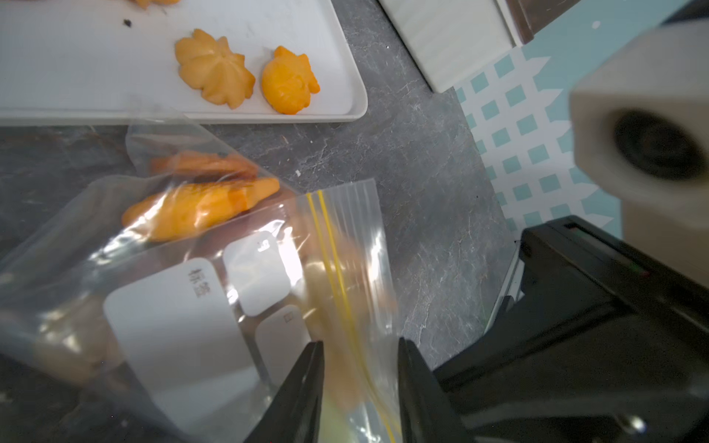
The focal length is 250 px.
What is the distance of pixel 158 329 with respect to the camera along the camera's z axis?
0.265 feet

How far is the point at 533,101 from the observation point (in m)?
0.481

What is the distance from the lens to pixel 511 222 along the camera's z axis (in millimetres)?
548

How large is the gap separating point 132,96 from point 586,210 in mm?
647

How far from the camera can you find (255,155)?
6.24 inches

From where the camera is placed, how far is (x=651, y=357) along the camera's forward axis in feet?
0.213

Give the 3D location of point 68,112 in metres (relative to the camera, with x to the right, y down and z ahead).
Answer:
(-0.116, -0.038, 0.099)

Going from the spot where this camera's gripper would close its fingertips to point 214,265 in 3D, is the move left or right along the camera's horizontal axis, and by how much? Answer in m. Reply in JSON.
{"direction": "left", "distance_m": 0.053}

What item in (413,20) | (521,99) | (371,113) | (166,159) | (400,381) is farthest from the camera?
(521,99)

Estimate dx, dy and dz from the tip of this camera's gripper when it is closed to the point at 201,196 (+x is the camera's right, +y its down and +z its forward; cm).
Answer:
(-6.7, -5.8, 1.0)

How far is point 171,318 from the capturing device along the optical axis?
8.3 cm

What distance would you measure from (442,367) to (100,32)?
20.4 centimetres

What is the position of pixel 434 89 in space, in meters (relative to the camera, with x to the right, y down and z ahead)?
(0.127, -0.196, 0.413)

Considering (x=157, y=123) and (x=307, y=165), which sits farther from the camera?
(x=307, y=165)

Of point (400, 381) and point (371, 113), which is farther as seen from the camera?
point (371, 113)

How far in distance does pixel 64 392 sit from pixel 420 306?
0.222 meters

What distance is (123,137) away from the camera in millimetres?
114

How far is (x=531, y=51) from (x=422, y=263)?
1.543 feet

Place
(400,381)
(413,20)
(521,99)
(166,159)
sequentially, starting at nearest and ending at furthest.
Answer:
(400,381) → (166,159) → (413,20) → (521,99)

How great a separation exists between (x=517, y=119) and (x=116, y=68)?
0.595m

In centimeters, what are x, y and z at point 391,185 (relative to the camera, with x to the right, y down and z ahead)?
(3.6, -2.9, 25.9)

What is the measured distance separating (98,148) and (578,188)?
642mm

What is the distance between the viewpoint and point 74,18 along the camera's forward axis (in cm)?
11.1

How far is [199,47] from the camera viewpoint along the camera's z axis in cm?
14.0

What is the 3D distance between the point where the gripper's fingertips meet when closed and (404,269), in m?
0.146

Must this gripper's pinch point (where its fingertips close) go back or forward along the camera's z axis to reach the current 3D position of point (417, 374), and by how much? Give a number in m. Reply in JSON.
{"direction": "back", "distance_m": 0.020}

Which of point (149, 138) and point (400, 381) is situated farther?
point (149, 138)
